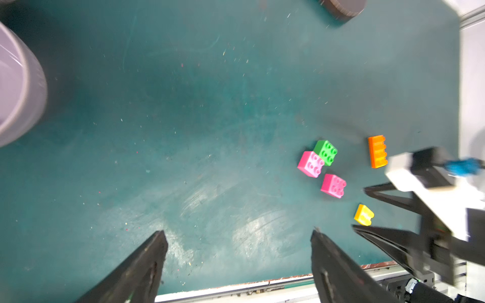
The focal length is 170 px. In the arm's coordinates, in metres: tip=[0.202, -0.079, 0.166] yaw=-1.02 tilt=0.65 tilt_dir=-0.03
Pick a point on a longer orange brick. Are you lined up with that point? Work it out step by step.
Longer orange brick: pixel (377, 151)
Where the gripper would land, going straight down: (198, 191)
Gap right in the picture ≈ 0.378 m
Gap up in the picture ≈ 0.053 m
Picture right, in the arm's axes = (cos(yaw), sin(yaw)) = (cos(-1.02), sin(-1.02)) = (0.523, -0.852)
Picture up, in the arm's axes = (-sin(yaw), cos(yaw)) = (0.852, 0.523)
Move = gap right * picture right + gap up * picture up = 0.378 * (0.523, -0.852) + 0.053 * (0.852, 0.523) = (0.243, -0.294) m
Target = tip + move = (0.202, -0.079) + (0.243, -0.294) = (0.445, -0.373) m
Length of the move = sqrt(0.243^2 + (-0.294)^2) = 0.381 m
Lined up (within 0.02 m)? 0.381 >= 0.02, so no
